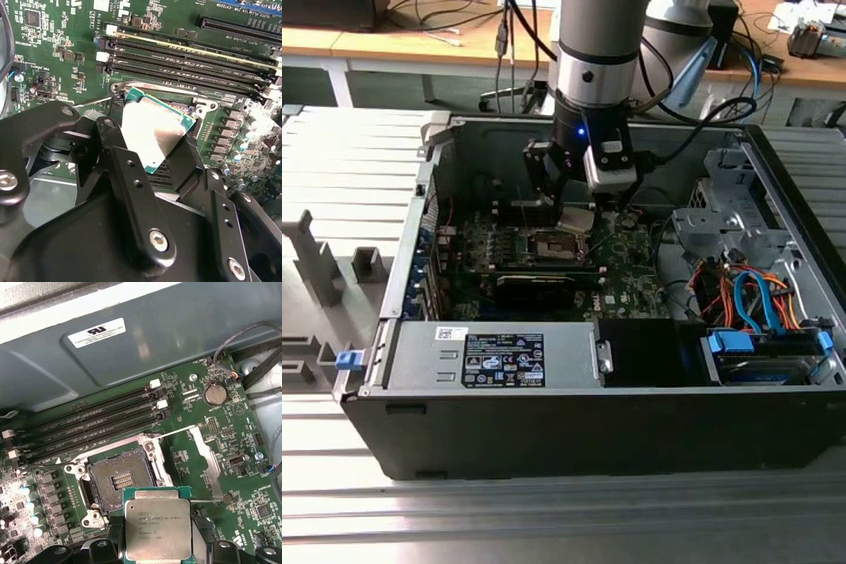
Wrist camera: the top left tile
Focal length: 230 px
pixel column 36, row 96 depth (from camera) - 0.216m
depth reading for the tilted cpu seen at column 153, row 133 - 0.142m
estimated depth of pixel column 114, row 182 - 0.083m
pixel column 245, row 134 depth from viewpoint - 0.235m
